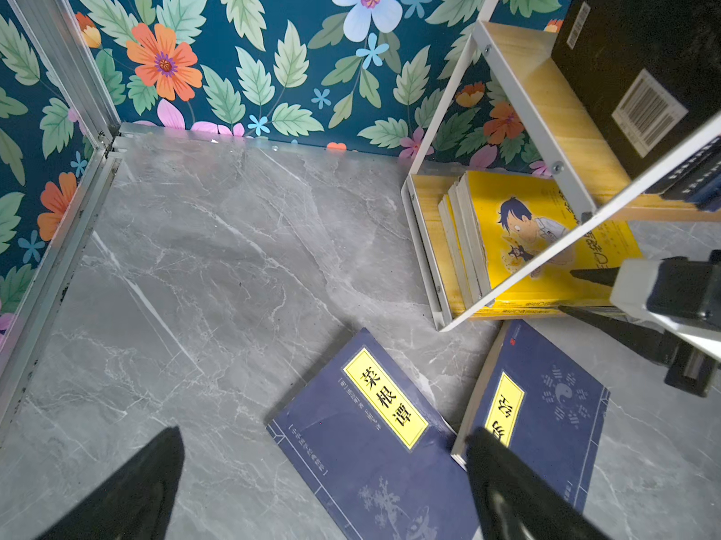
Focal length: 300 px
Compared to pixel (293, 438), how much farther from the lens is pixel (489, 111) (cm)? 21.6
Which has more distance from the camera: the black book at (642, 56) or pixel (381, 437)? pixel (381, 437)
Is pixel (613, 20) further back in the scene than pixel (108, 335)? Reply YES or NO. NO
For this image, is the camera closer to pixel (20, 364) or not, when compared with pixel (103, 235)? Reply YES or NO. YES
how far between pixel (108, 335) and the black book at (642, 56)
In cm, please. 45.3
